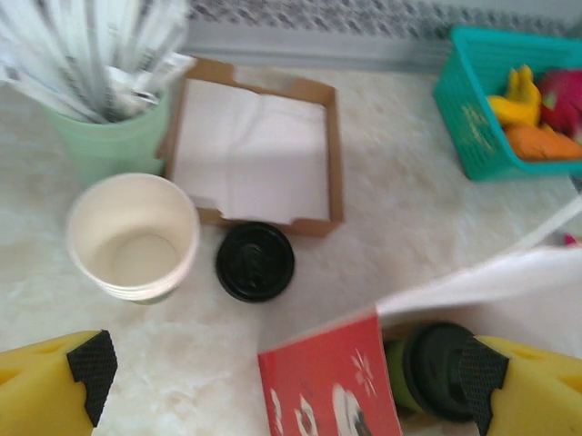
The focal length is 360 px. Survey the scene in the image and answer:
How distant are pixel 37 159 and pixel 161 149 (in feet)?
0.545

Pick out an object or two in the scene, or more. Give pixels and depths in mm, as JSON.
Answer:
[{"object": "loose black lid", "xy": [255, 261], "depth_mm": 412}]

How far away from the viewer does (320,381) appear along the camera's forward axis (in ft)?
0.799

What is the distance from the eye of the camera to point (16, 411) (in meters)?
0.063

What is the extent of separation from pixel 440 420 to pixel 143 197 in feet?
1.077

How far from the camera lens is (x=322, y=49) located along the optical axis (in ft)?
1.993

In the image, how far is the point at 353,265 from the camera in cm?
46.8

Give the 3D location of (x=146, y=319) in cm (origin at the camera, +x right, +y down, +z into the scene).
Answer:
(-14.6, 10.4, 37.6)

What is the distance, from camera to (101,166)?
0.330 metres

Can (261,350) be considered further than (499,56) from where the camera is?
No

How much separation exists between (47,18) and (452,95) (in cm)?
55.6

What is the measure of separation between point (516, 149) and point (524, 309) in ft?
1.175

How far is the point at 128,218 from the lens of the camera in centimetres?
31.1

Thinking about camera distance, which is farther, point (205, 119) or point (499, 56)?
point (499, 56)

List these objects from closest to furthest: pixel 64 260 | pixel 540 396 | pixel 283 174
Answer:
pixel 540 396 < pixel 64 260 < pixel 283 174

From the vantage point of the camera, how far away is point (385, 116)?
58.9 centimetres

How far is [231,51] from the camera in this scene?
565mm

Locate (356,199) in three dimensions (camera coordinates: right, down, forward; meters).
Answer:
(0.102, -0.031, 0.510)
